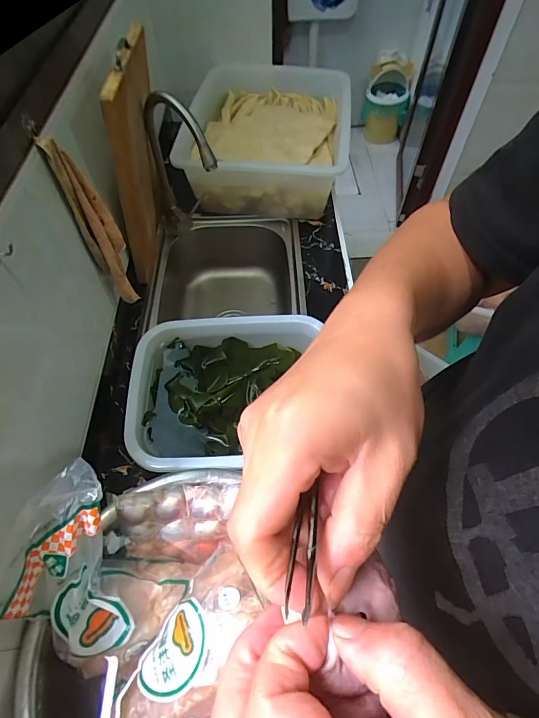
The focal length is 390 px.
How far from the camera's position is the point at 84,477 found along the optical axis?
14.61 inches

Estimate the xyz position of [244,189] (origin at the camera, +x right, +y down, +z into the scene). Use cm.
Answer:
(-5.7, -39.1, 89.8)

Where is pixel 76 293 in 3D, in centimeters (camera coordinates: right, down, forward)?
(-27.2, -9.2, 54.8)

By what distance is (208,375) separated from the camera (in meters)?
0.622

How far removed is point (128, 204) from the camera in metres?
0.699

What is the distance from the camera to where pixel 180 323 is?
2.106ft

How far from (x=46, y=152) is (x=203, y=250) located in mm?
567

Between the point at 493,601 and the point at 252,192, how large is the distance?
0.878 m

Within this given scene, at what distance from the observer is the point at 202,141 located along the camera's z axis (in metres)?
0.661

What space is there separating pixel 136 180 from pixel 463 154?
3.211 ft

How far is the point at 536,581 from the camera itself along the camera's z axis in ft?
0.663

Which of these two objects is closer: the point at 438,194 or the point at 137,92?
the point at 137,92

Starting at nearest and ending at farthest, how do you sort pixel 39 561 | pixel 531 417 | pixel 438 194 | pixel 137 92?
1. pixel 531 417
2. pixel 39 561
3. pixel 137 92
4. pixel 438 194

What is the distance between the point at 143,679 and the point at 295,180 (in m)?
0.876

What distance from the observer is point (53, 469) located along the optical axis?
466mm

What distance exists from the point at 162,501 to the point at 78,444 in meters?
0.163

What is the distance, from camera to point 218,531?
48.7 cm

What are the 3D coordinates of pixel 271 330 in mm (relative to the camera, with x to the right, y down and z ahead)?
(3, -48, 664)

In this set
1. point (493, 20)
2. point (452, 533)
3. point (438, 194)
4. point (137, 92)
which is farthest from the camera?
point (438, 194)

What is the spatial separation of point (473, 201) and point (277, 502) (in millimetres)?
267

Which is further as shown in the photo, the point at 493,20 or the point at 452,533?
the point at 493,20

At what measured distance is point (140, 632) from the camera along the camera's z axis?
417 millimetres

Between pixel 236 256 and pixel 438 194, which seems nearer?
pixel 236 256
